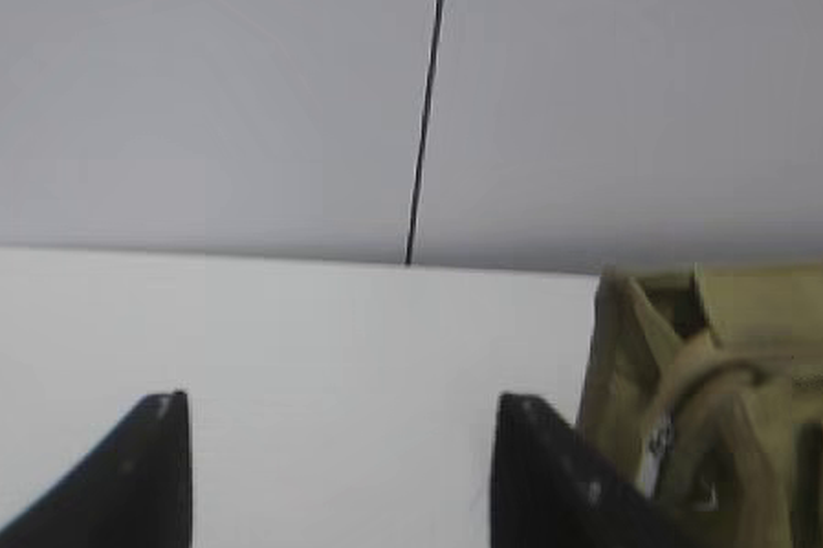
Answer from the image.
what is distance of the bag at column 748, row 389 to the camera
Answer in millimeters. About 313 mm from the camera.
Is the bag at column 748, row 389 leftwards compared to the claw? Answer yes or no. no
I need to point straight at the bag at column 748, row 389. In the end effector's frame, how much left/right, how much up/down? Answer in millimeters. You'd move 143 mm to the right and 95 mm down.
